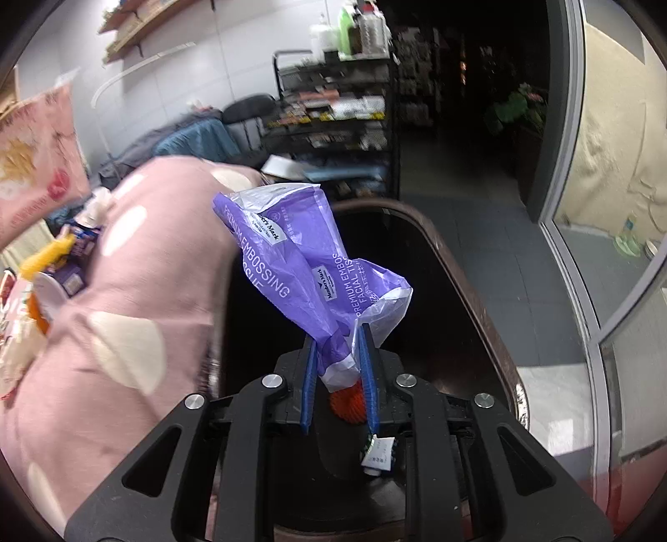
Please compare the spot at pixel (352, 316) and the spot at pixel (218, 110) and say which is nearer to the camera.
The spot at pixel (352, 316)
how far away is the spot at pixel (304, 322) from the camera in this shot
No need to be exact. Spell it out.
Four inches
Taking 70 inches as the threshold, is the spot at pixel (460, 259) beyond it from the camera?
No
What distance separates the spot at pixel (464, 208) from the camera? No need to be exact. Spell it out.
Fifty-four inches
